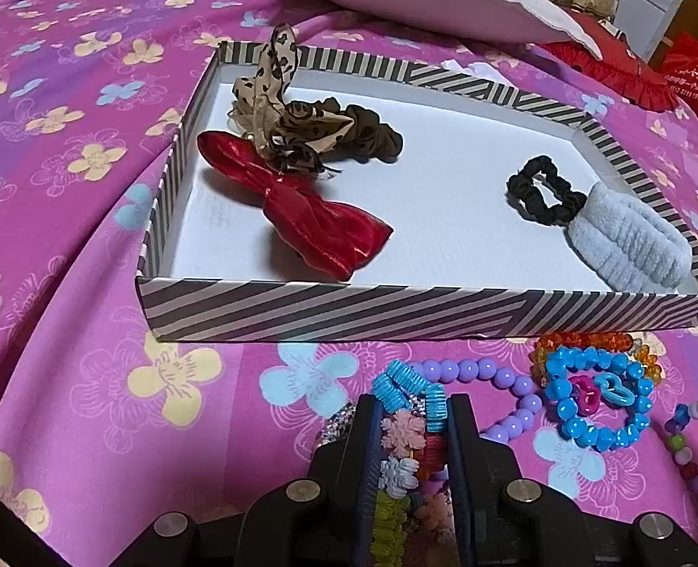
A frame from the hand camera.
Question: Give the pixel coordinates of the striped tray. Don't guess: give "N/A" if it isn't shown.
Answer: (346, 310)

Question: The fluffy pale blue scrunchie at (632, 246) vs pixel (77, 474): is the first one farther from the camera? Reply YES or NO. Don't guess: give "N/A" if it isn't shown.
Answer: YES

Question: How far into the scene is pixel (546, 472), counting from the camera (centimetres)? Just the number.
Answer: 14.9

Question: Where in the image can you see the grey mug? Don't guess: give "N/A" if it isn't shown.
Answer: N/A

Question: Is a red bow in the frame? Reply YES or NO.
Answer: YES

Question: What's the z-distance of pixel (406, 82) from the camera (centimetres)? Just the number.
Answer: 31.4

